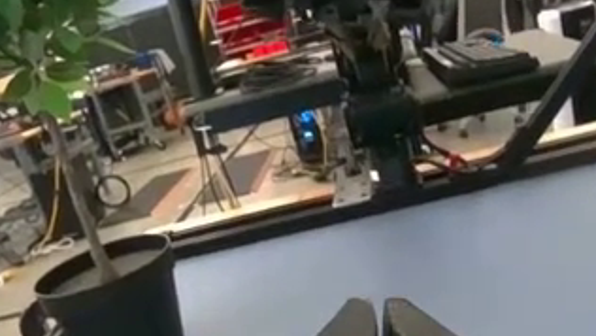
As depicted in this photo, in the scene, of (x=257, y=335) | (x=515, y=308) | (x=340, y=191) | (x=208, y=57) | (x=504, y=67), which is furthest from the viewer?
(x=208, y=57)

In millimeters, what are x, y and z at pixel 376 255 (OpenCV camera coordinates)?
(83, 93, 637)

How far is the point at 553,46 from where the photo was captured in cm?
124.1

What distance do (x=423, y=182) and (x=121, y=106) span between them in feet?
19.41

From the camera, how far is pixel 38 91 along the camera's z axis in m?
0.48

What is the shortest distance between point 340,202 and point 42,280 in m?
0.38

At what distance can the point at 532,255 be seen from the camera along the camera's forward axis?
0.54m

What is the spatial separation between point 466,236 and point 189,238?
39.4 cm

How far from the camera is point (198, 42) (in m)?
1.25

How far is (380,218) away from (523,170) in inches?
7.39

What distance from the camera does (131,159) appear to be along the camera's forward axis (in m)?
6.41

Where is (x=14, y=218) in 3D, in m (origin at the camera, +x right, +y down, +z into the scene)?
(-2.389, 0.430, 5.214)

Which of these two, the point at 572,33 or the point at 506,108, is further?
the point at 572,33

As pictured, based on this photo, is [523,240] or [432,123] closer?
[523,240]

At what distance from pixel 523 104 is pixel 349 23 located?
63.7cm

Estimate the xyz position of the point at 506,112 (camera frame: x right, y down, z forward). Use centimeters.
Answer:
(39.2, -10.3, 114.1)

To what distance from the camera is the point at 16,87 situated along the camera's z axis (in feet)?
1.54

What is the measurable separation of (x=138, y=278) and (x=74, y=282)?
3.50 inches

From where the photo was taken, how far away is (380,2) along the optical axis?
0.58 metres

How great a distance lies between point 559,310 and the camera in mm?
440

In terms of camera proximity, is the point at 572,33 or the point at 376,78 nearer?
the point at 376,78

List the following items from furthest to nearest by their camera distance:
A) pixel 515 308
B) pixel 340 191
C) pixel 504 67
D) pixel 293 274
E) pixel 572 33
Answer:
pixel 572 33 > pixel 504 67 > pixel 340 191 > pixel 293 274 > pixel 515 308

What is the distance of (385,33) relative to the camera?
2.039 ft
